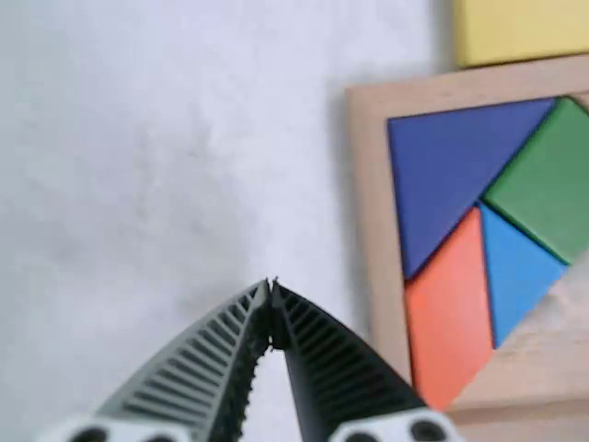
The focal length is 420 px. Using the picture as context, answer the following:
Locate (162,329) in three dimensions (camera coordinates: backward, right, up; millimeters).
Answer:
(-140, -41, -38)

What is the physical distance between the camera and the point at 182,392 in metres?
0.087

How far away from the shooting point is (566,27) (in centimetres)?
11.1

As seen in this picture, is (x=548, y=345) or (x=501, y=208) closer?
(x=501, y=208)

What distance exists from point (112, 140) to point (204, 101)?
0.098 ft

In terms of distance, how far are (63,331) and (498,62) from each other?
0.512ft

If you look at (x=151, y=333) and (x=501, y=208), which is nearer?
(x=501, y=208)

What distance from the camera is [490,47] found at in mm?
112

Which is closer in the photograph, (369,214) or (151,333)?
(369,214)

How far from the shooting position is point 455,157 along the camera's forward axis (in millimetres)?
111

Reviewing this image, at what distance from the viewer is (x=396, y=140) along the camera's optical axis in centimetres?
11.0

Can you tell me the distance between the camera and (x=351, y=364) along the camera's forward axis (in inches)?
3.82

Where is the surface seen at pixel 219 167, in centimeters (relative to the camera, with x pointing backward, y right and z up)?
(-12.5, -2.0, 1.5)

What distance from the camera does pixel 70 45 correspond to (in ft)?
0.383

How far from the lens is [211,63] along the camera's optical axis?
4.61 inches

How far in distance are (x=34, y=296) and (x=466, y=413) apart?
5.89 inches

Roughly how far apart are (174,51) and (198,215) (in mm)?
47

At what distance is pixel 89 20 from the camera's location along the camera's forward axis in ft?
0.378

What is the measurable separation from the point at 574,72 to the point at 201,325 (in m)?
0.118

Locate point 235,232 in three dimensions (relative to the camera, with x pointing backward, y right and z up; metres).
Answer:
(-0.130, -0.016, -0.005)

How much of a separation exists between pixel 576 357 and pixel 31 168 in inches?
7.19
